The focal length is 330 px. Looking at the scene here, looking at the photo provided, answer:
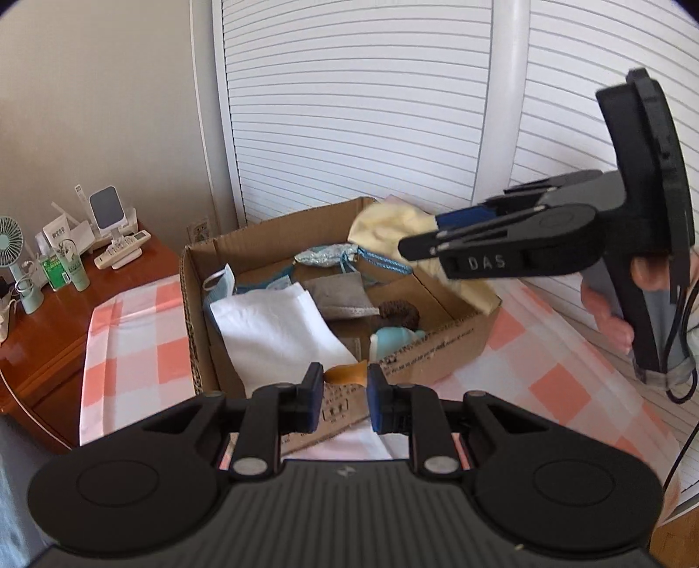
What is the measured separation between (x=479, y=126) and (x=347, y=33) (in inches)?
11.78

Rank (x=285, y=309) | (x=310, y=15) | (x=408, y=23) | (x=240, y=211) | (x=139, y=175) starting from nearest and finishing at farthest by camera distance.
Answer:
(x=285, y=309) < (x=408, y=23) < (x=310, y=15) < (x=139, y=175) < (x=240, y=211)

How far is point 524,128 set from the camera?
1.144 ft

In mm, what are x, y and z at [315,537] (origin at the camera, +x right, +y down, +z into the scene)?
(-5, 39, 41)

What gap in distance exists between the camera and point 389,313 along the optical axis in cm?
31.6

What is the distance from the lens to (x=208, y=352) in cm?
27.8

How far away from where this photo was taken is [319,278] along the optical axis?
369 mm

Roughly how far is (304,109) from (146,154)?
485 mm

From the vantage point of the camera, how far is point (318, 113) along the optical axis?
608 mm

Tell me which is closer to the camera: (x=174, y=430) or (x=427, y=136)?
(x=174, y=430)

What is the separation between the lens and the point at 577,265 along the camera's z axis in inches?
3.83

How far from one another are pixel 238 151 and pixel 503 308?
0.863 metres

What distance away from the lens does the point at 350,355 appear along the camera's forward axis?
254 millimetres

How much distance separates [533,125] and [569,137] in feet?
0.175

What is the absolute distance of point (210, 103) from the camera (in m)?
0.796

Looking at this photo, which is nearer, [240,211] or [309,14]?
[309,14]

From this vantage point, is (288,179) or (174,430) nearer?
(174,430)

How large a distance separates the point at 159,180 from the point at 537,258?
988 mm

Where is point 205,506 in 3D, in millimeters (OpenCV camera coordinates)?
(-25, 38, 44)

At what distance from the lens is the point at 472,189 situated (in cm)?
47.1

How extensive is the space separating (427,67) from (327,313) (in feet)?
1.325

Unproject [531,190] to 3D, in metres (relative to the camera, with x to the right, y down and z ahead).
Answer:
(0.117, -0.064, 0.172)

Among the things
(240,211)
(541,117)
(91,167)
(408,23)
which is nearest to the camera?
(541,117)
